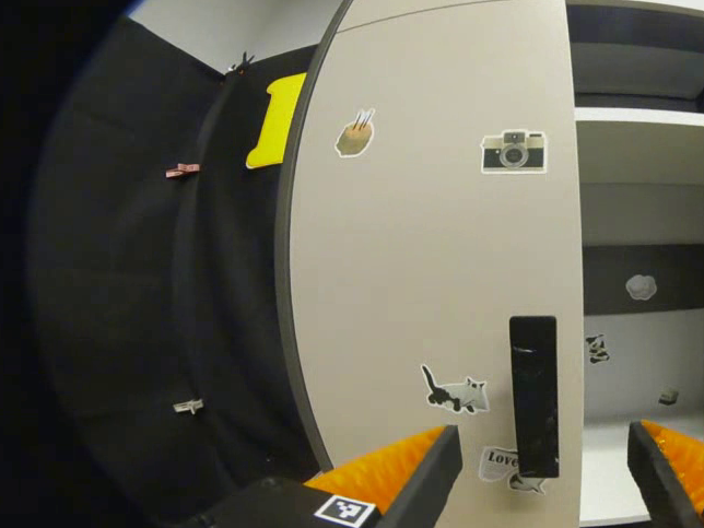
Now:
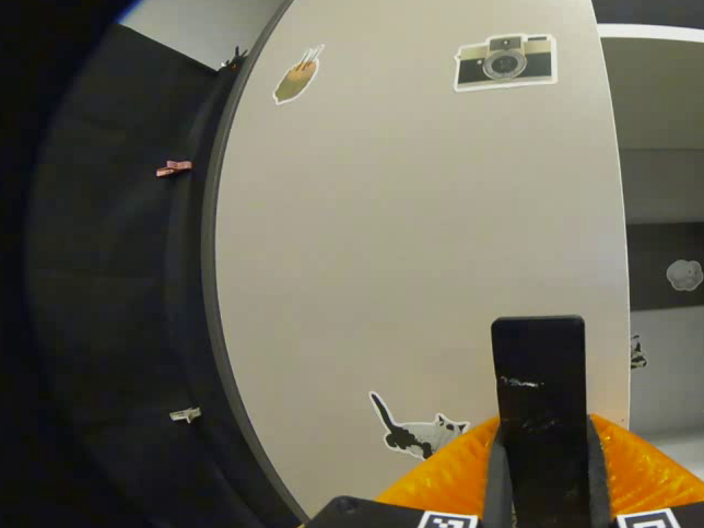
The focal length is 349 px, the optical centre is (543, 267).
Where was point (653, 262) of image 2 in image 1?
[616, 277]
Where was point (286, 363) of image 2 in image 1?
[351, 347]
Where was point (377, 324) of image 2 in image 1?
[428, 319]
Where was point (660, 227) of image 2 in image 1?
[623, 249]
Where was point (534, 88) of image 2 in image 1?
[532, 175]
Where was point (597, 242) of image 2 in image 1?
[564, 274]
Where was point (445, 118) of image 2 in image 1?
[474, 191]
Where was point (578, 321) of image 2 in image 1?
[552, 318]
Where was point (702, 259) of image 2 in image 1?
[656, 275]
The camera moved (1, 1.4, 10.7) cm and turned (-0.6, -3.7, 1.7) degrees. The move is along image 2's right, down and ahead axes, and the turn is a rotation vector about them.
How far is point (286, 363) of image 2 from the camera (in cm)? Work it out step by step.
Match in image 1: (351, 347)
Lens distortion: too large to triangulate
Depth ≈ 15.8 cm
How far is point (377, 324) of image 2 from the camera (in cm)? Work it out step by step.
Match in image 1: (428, 319)
Lens distortion: too large to triangulate
Depth ≈ 15.2 cm
